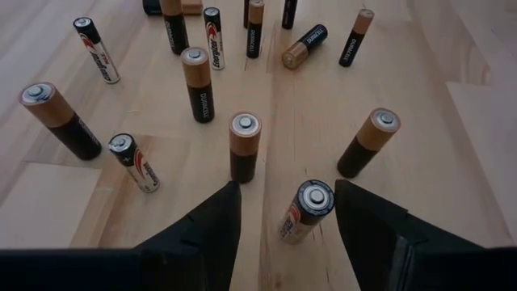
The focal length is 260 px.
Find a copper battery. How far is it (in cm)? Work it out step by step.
Location: (381, 125)
Edges: (357, 134), (378, 152)
Apparent span = √((378 − 357)² + (152 − 134)²) = 28 px
True span ≈ 1.4 cm
Distance from the camera = focal length × true span ÷ apparent span = 260 × 1.4 ÷ 28 = 13.0 cm
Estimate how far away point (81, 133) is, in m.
0.14
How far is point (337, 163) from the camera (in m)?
0.16
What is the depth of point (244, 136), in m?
0.11
